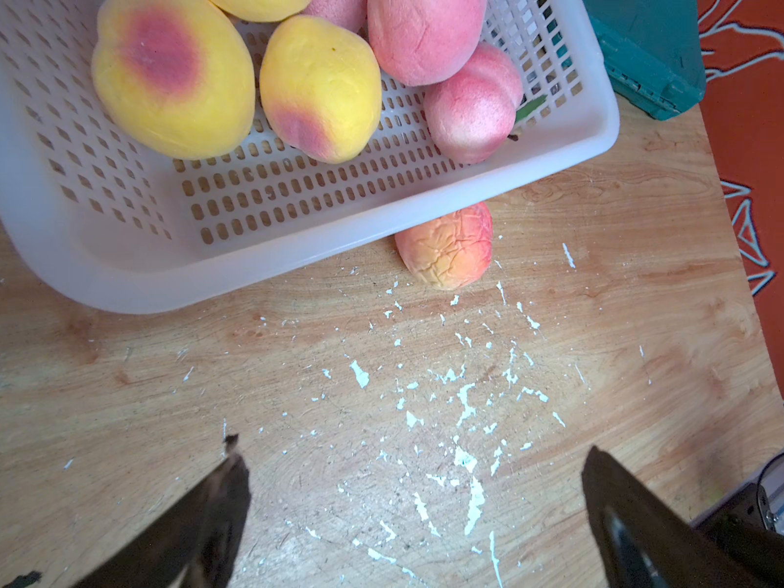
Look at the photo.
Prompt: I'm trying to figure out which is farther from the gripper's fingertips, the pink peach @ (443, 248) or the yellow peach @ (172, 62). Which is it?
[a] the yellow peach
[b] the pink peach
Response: a

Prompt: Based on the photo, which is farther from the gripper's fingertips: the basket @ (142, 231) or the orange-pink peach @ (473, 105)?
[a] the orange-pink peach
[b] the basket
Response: a

